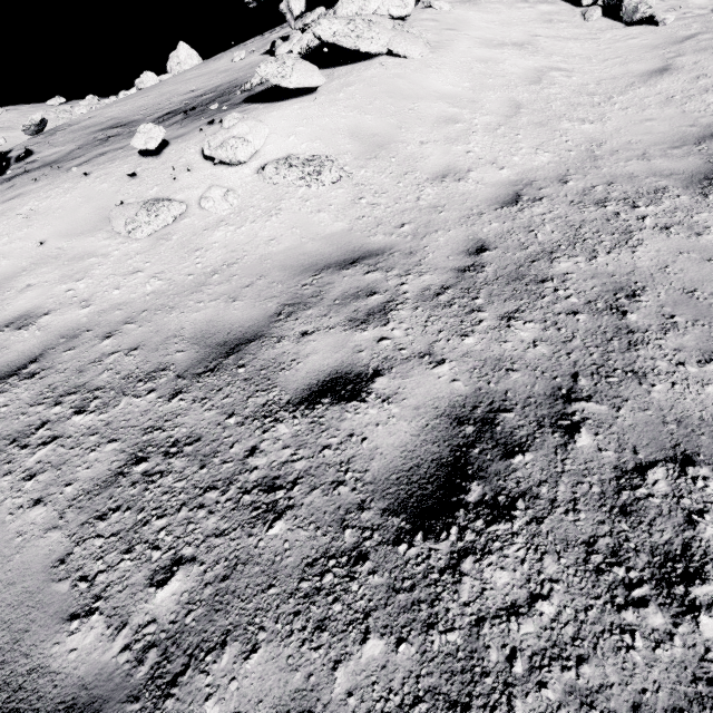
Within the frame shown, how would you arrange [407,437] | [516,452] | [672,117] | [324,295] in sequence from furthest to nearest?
[672,117]
[324,295]
[407,437]
[516,452]

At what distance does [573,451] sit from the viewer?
197 centimetres

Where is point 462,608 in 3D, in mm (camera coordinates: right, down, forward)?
(451, 1071, 1513)

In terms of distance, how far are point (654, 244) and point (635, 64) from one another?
6713 mm

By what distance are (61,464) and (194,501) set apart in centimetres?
114

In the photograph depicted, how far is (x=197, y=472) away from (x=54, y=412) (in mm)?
1582

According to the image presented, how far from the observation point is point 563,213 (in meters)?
4.12

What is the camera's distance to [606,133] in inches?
227

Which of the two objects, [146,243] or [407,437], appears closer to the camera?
[407,437]

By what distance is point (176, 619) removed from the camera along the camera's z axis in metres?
1.67

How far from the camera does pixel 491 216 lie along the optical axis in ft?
14.2

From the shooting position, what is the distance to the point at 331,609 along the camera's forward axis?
5.23 feet

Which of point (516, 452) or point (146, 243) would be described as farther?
point (146, 243)

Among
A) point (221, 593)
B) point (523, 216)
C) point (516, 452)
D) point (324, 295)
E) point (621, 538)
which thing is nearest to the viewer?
point (621, 538)

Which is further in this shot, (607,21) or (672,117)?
(607,21)

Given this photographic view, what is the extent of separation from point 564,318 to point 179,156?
6.50 meters

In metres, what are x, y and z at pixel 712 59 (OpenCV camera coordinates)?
(6.60, -5.50, 6.61)

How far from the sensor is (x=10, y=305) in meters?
4.37

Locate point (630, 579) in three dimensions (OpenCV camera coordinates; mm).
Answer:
(1142, 933, 1488)

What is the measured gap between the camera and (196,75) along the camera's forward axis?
471 inches

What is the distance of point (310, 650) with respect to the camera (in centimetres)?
150

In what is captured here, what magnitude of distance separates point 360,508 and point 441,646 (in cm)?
69

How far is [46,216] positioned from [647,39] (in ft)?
41.2
